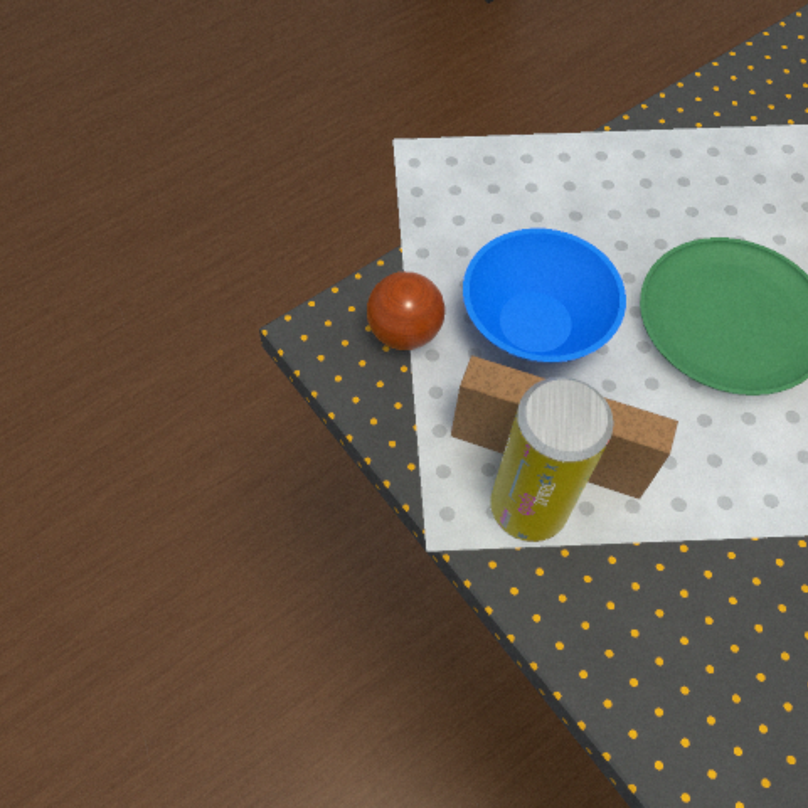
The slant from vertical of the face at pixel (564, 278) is 38°.
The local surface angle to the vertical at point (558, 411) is 90°.
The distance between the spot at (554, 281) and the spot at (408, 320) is 5.1 inches.
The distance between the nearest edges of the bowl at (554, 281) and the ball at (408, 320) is 0.6 inches.
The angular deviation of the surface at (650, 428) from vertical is 90°.
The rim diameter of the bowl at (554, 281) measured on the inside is 4.2 inches.
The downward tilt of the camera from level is 61°.
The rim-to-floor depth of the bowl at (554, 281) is 1.5 inches.
